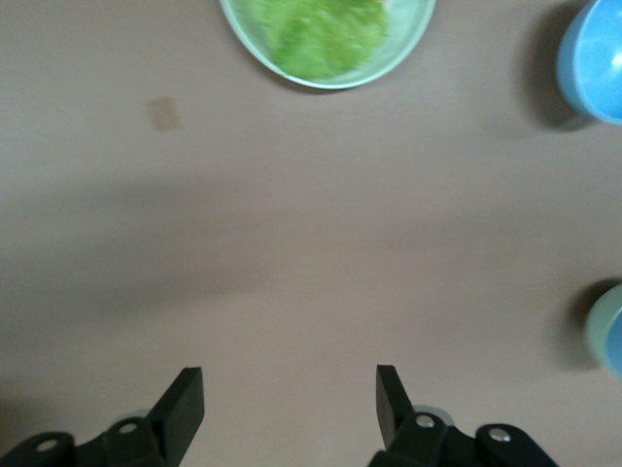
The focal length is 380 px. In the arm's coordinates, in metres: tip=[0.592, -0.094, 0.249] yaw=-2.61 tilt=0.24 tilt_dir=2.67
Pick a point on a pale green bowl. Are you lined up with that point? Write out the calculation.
Pale green bowl: pixel (409, 15)
Where the gripper would land: (272, 228)
Error right in the picture ≈ 0.142 m
Error up in the picture ≈ 0.208 m
Picture right, in the arm's axes = (cos(yaw), sin(yaw)) = (cos(-2.61), sin(-2.61)) = (-0.862, -0.507)
Picture up, in the arm's axes = (-sin(yaw), cos(yaw)) = (0.507, -0.862)
Move = error right · picture right + error up · picture up = 0.142 · (-0.862, -0.507) + 0.208 · (0.507, -0.862) = (-0.017, -0.251) m
New position = tip + move = (0.592, -0.094) + (-0.017, -0.251) = (0.575, -0.345) m
Distance to move = √((-0.017)² + (-0.251)²) = 0.252 m
Lined up (within 0.02 m)? 0.252 ≥ 0.02, so no
